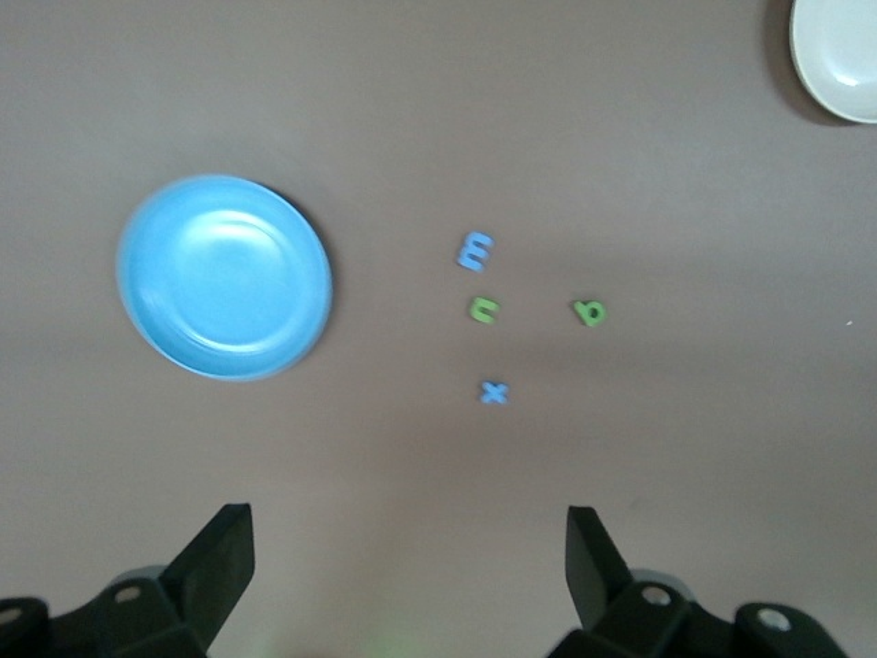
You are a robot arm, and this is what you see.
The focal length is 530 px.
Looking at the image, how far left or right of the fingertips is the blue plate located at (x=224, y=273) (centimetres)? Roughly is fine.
For the blue plate located at (x=224, y=273): 21 cm left.
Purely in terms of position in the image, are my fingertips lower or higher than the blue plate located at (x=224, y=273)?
In the image, the fingertips appear lower than the blue plate located at (x=224, y=273).
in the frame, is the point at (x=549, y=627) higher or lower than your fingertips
In the frame, the point at (x=549, y=627) appears lower than the fingertips.
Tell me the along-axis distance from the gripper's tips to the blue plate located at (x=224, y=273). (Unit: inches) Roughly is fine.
Looks like 15 in.
